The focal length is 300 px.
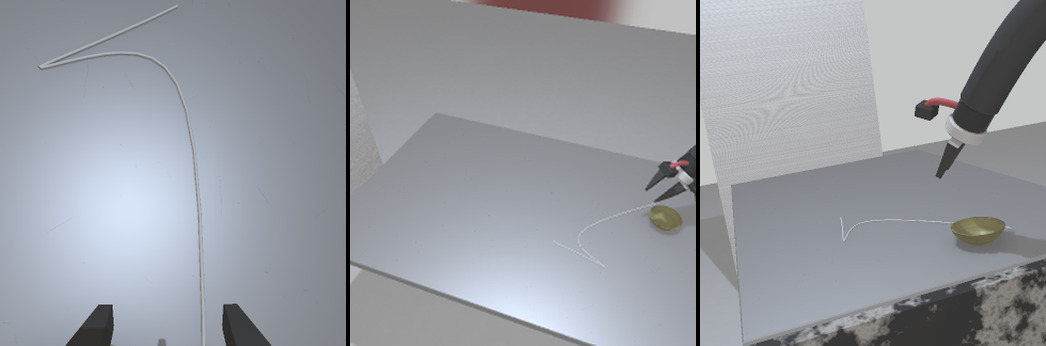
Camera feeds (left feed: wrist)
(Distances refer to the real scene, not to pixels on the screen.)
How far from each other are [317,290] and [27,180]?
0.270 meters

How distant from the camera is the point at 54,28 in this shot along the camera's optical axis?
30.3 centimetres

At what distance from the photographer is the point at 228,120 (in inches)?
12.06

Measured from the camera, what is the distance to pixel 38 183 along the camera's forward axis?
0.816 ft

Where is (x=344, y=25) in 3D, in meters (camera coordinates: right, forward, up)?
(0.223, 0.390, 0.193)

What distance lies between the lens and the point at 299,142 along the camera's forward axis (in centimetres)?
31.4

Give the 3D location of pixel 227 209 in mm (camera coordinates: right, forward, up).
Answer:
(50, 274, -34)

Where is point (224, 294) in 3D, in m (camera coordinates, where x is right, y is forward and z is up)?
(0.042, 0.248, -0.101)

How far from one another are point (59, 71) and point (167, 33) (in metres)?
0.125

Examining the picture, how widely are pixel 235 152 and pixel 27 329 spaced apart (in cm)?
23.0

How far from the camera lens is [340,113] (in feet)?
1.110

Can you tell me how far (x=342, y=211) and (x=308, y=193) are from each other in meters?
0.037

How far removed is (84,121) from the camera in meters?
0.275

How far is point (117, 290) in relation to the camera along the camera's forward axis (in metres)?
0.233

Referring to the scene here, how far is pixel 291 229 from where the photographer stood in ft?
0.917

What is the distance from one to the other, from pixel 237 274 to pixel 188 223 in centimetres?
6.0

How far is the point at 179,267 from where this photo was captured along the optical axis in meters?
0.248

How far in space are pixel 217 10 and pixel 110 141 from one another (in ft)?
0.704
